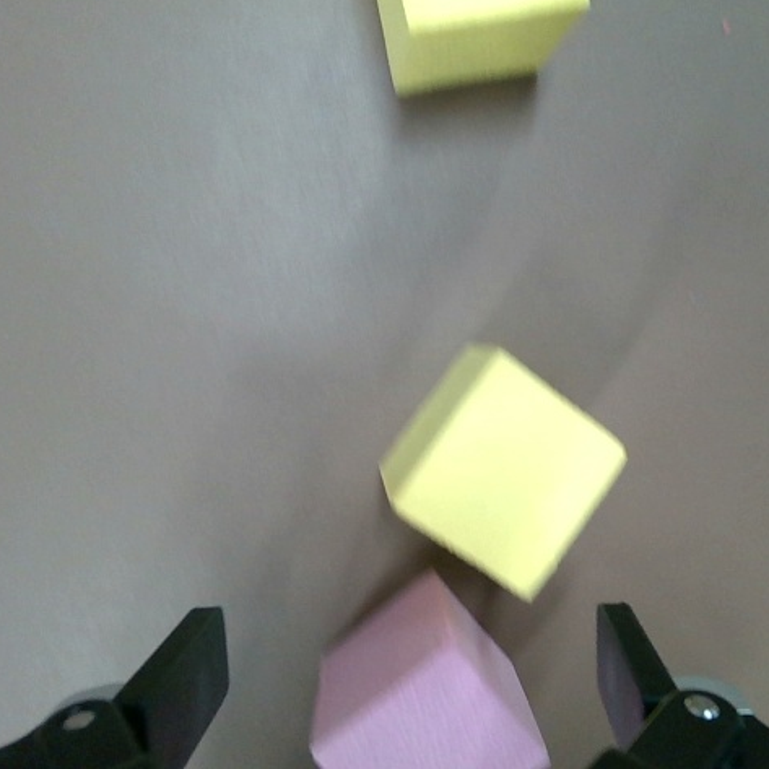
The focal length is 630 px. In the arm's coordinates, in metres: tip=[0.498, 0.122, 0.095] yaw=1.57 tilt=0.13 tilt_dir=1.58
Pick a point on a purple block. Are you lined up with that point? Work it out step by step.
Purple block: at (420, 688)
Where the gripper would land: (395, 496)
Error right in the image ≈ 0.004 m
Error up in the image ≈ -0.047 m
Image right, in the arm's axes = (cos(yaw), sin(yaw)) = (cos(1.57), sin(1.57)) = (0.001, 1.000)
Image up, in the arm's axes = (-sin(yaw), cos(yaw)) = (-1.000, 0.001)
Move = error right × image right + error up × image up = 0.004 × (0.001, 1.000) + (-0.047) × (-1.000, 0.001) = (0.047, 0.004) m
New position = tip + move = (0.498, 0.122) + (0.047, 0.004) = (0.545, 0.126) m
Distance to move = √(0.047² + 0.004²) = 0.047 m
Lined up (within 0.02 m)? 0.047 ≥ 0.02, so no
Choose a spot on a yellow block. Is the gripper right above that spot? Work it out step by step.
Yellow block: at (499, 469)
Where the gripper would land: (395, 496)
Error right in the image ≈ 0.033 m
Error up in the image ≈ 0.025 m
Image right, in the arm's axes = (cos(yaw), sin(yaw)) = (cos(1.57), sin(1.57)) = (0.001, 1.000)
Image up, in the arm's axes = (-sin(yaw), cos(yaw)) = (-1.000, 0.001)
Move = error right × image right + error up × image up = 0.033 × (0.001, 1.000) + 0.025 × (-1.000, 0.001) = (-0.025, 0.033) m
New position = tip + move = (0.498, 0.122) + (-0.025, 0.033) = (0.473, 0.155) m
Distance to move = √((-0.025)² + 0.033²) = 0.041 m
Lined up (within 0.02 m)? 0.041 ≥ 0.02, so no
